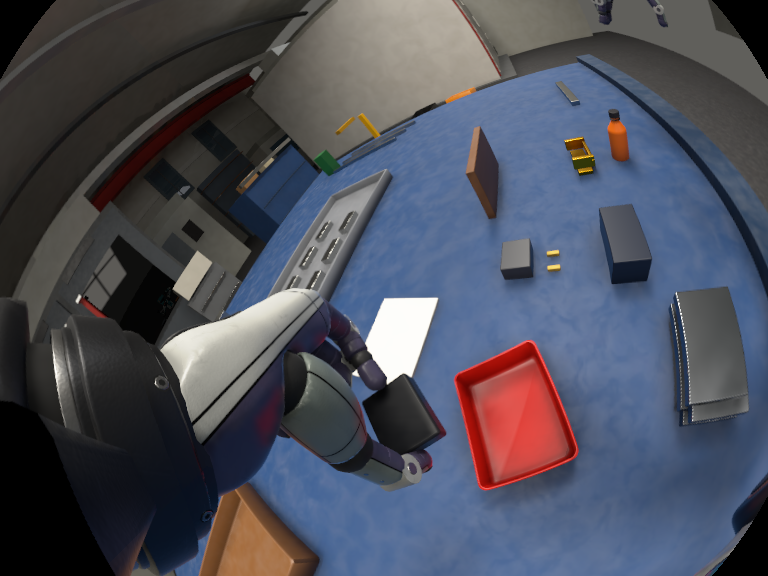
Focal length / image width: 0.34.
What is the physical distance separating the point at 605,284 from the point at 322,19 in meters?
5.66

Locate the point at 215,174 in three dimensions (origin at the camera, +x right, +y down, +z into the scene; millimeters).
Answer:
(-5562, -3747, 6893)

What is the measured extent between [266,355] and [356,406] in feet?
0.13

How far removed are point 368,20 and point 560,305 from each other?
5226 millimetres

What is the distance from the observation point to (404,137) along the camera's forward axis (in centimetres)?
121.2

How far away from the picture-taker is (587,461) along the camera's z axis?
0.601 ft

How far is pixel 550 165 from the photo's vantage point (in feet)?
1.56

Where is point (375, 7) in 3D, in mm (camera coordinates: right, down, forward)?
(-140, -4629, 2560)

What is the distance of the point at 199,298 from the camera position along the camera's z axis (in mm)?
2843

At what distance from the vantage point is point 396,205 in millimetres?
782

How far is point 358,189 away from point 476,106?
67.7cm

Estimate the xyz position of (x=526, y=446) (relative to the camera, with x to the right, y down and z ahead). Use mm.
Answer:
(167, 186, 239)

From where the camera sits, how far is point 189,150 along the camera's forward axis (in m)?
6.82

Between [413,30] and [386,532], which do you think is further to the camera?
[413,30]

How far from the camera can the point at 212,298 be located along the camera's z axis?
298.4 cm

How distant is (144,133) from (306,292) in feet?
23.75

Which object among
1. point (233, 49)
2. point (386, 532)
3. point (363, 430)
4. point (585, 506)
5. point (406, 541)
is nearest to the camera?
point (363, 430)

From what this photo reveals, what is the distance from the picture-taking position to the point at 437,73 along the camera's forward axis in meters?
3.44

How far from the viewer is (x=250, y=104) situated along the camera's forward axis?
8.55 meters

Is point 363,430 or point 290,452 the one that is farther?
point 290,452

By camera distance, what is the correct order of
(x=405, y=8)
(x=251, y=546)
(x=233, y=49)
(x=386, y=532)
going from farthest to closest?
1. (x=233, y=49)
2. (x=405, y=8)
3. (x=251, y=546)
4. (x=386, y=532)

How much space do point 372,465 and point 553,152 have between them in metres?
0.70

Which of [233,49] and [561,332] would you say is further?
[233,49]
